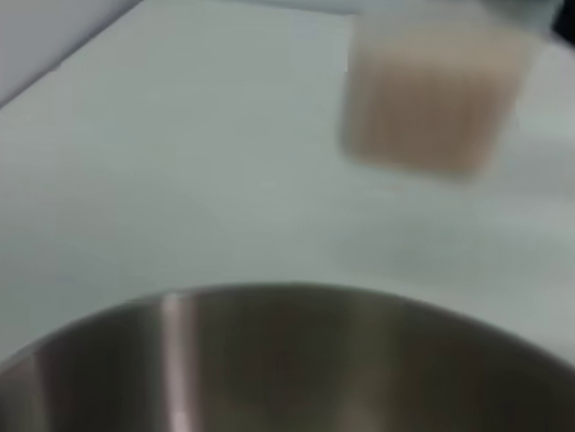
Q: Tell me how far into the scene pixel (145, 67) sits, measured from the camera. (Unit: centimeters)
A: About 74.9 cm from the camera.
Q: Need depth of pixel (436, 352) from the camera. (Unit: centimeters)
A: Approximately 38.2 cm.
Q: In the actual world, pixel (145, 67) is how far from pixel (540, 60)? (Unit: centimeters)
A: Close to 26.6 cm.
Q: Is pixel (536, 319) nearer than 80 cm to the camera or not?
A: yes
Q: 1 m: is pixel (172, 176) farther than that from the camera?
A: no
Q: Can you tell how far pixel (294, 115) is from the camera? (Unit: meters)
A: 0.694 m.
